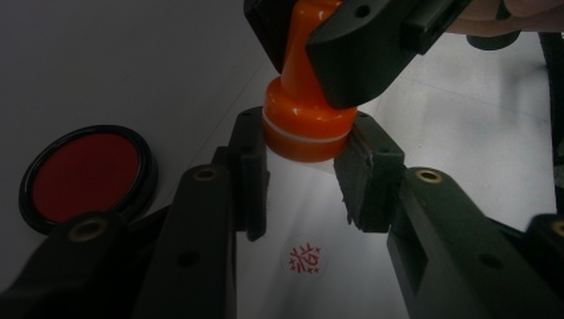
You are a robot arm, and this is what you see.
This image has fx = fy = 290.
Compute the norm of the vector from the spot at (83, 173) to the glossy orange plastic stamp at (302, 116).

~14.2cm

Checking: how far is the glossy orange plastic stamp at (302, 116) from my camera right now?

~7.8cm

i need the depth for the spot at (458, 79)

~21.6cm

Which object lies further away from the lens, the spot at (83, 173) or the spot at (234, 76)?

the spot at (234, 76)

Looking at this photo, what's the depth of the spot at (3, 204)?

~16.2cm

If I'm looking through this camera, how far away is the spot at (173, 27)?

~24.8cm

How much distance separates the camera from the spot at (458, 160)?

~17.8cm

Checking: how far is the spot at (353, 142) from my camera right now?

~8.5cm

